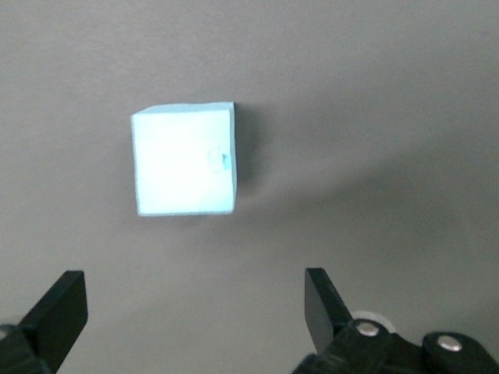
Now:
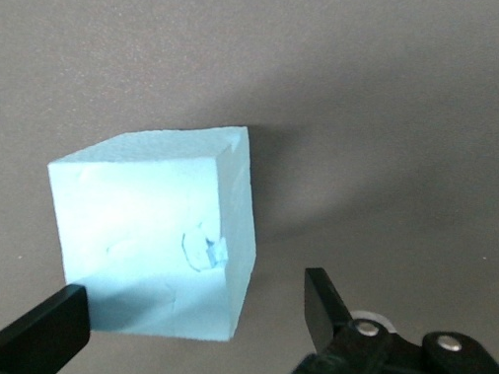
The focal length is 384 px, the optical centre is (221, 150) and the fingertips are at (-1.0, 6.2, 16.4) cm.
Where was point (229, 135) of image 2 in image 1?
[226, 104]
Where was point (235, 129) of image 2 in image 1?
[227, 102]
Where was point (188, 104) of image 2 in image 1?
[196, 87]
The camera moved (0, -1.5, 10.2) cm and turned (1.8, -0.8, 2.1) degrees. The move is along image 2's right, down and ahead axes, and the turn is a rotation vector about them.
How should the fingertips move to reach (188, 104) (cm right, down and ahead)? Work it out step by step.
Match in image 1: (196, 87)
Lens distortion: small, but the shift is too small to rely on once the turn is undone
Estimated depth ≈ 17.4 cm
Right of the camera = (x − centre x) × depth / focal length = (188 − 221) × 17.4 / 384 = -1.5 cm
Down from the camera = (y − centre y) × depth / focal length = (104 − 150) × 17.4 / 384 = -2.1 cm
From the fingertips = (right, down, depth) − fingertips = (-1.5, -2.1, 17.4) − (-1.0, 6.2, 16.4) = (-0.5, -8.3, 1.0) cm
Between the fingers? no
